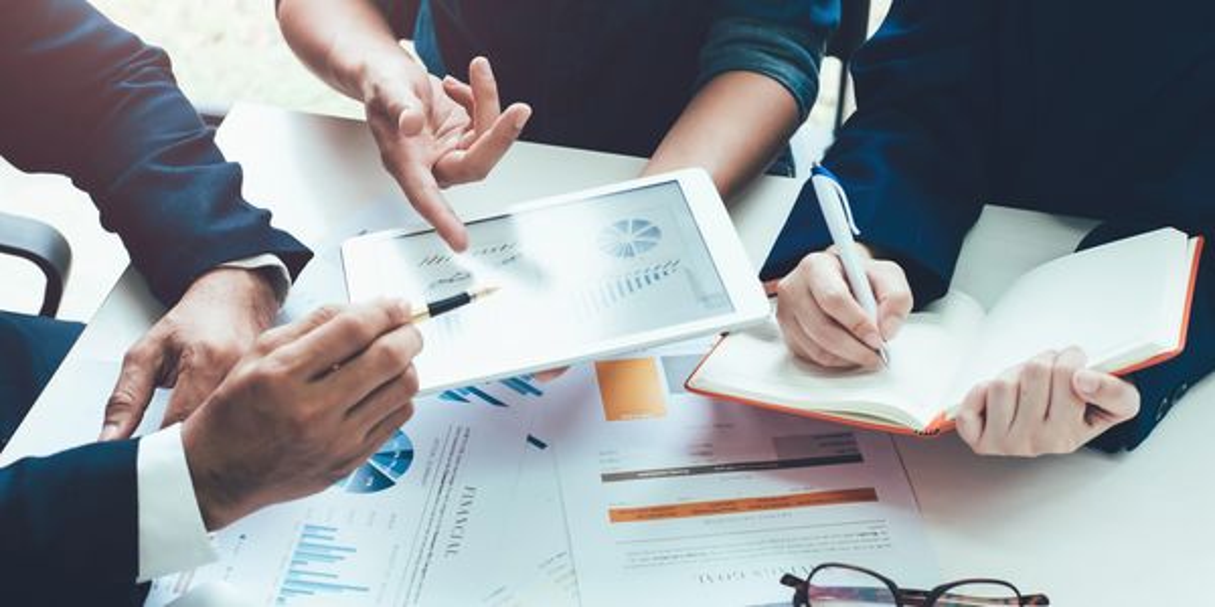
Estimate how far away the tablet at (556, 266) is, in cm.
91.7
